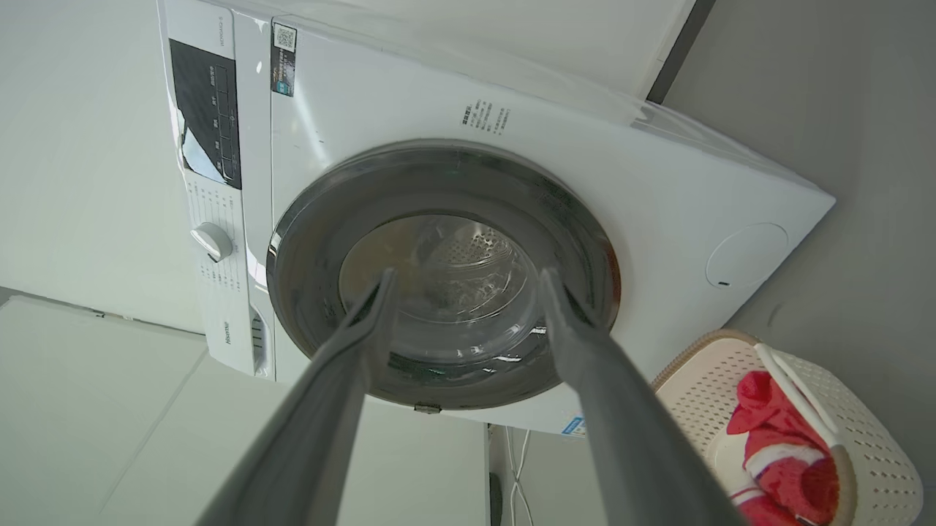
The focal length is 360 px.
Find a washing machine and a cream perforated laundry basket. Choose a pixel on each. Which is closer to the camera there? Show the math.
Washing machine: at (382, 152), depth: about 37.5 cm
Cream perforated laundry basket: at (697, 384), depth: about 51.6 cm
Comparison: 37.5 < 51.6
Closer to the camera: washing machine
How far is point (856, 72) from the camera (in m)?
0.47
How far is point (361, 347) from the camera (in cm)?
8.5
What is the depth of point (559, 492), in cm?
98.6
